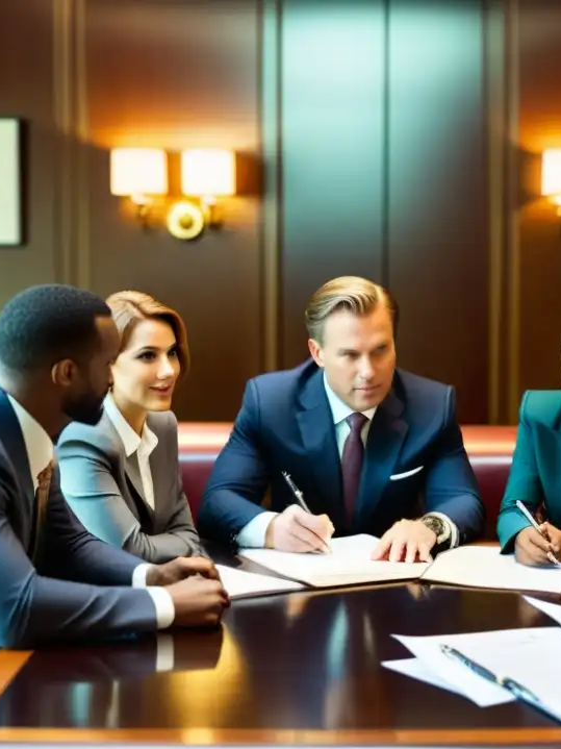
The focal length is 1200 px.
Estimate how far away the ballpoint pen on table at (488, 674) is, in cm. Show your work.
Endpoints: (444, 645), (537, 703)
Actual size ~ 16.1 cm
Apparent size = sqrt((537 - 444)**2 + (703 - 645)**2) = 110 px
Depth = focal length * actual size / apparent size = 1200 * 16.1 / 110 = 175.6 cm
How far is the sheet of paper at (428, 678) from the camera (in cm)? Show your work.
Endpoints: (381, 664), (465, 695)
Actual size ~ 13.5 cm
Apparent size = sqrt((465 - 381)**2 + (695 - 664)**2) = 90 px
Depth = focal length * actual size / apparent size = 1200 * 13.5 / 90 = 180.0 cm
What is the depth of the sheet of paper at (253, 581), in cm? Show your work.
Endpoints: (215, 567), (303, 587)
Actual size ~ 18.1 cm
Apparent size = sqrt((303 - 215)**2 + (587 - 567)**2) = 90 px
Depth = focal length * actual size / apparent size = 1200 * 18.1 / 90 = 241.3 cm
